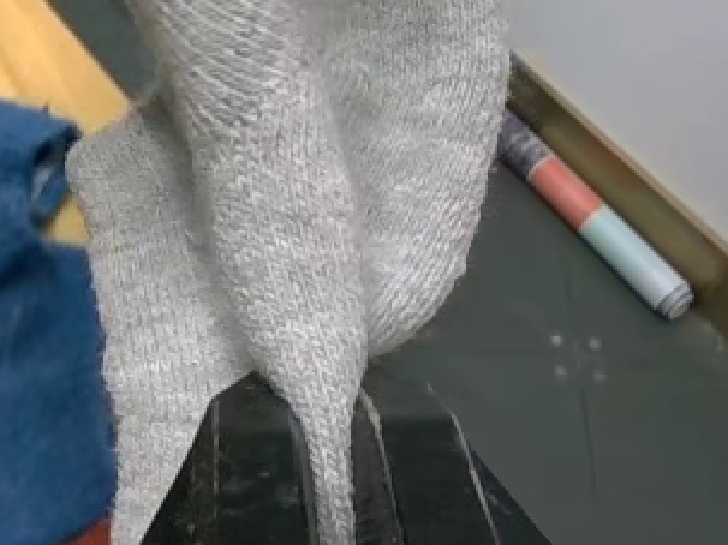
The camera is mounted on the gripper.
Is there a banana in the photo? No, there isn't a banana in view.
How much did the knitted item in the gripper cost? I can't tell its price from the photo.
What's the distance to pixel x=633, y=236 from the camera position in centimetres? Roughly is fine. About 115 cm.
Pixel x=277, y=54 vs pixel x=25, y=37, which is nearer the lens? Pixel x=277, y=54 is the nearer one.
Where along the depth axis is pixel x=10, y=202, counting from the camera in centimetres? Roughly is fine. It's 27 cm away.
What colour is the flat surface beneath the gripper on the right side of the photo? Dark greenish grey
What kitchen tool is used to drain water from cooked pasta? A colander
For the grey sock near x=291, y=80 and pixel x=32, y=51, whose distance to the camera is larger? Pixel x=32, y=51, it's more distant.
